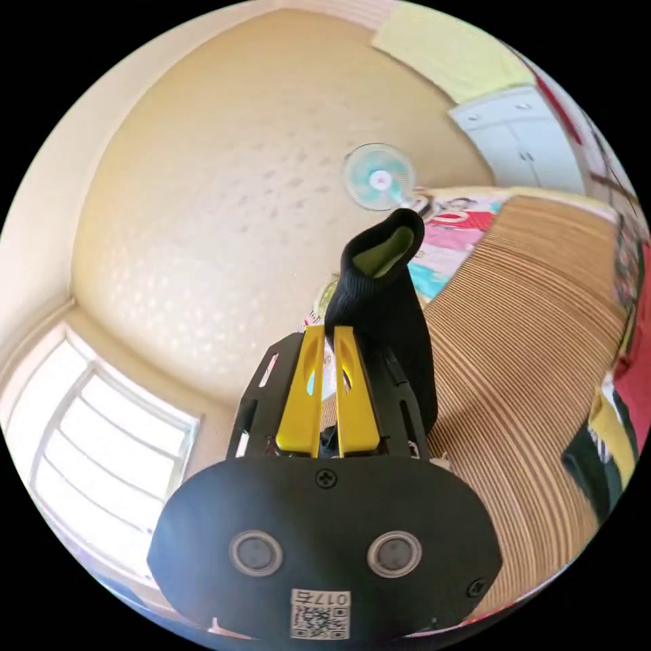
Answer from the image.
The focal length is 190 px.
**how far away is pixel (426,287) from the camera in this shot
Report lengths in cm. No need to be exact. Number only.**
69

